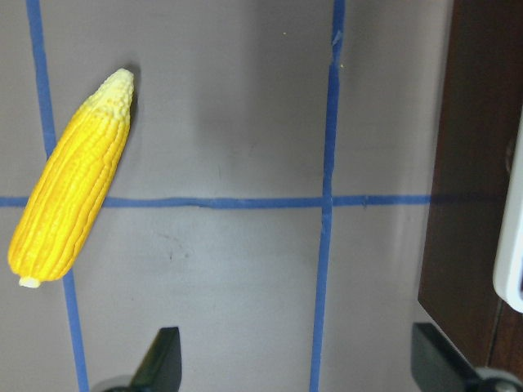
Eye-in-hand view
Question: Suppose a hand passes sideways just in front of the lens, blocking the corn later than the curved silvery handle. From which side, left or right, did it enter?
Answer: right

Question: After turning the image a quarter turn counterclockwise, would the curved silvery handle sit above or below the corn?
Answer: above

